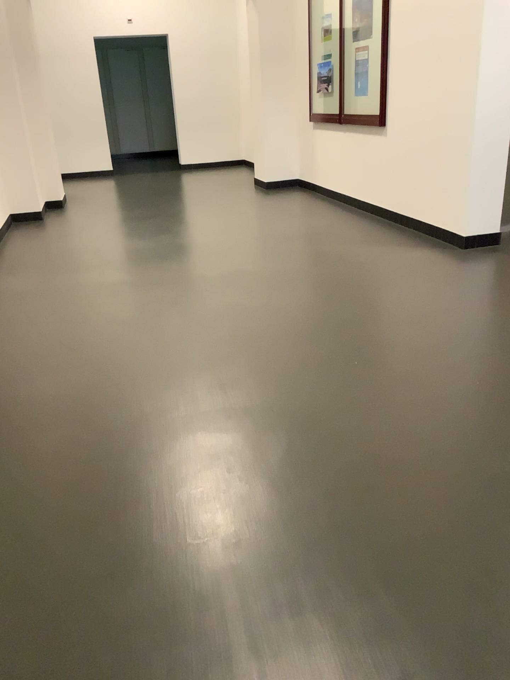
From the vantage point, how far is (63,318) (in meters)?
3.27

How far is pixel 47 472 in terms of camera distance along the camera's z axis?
1882mm

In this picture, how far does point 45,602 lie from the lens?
1.38 meters

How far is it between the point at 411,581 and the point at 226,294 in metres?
2.35

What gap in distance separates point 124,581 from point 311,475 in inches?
25.6

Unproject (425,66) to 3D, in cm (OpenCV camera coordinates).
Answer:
(128, -200, 424)

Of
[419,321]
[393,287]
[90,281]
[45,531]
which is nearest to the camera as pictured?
[45,531]

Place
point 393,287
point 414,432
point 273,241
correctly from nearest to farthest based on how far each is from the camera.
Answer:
1. point 414,432
2. point 393,287
3. point 273,241

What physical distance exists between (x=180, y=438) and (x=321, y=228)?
332 centimetres

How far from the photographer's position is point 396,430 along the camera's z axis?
2002 mm

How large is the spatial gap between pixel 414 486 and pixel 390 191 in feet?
12.3

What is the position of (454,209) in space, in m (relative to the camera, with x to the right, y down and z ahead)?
(1.47, -0.90, 4.16)

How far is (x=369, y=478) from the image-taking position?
1760 millimetres

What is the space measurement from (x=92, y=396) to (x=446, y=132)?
320cm

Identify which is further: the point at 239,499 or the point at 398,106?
the point at 398,106

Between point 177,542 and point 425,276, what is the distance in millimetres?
2621

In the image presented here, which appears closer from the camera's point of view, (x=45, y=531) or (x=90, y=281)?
(x=45, y=531)

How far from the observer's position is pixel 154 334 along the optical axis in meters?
2.97

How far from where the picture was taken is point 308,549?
149cm

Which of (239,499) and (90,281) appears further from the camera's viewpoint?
(90,281)

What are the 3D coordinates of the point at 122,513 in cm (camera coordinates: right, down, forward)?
(-39, 53, 167)

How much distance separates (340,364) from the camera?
2521mm

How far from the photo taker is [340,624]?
1.28 m
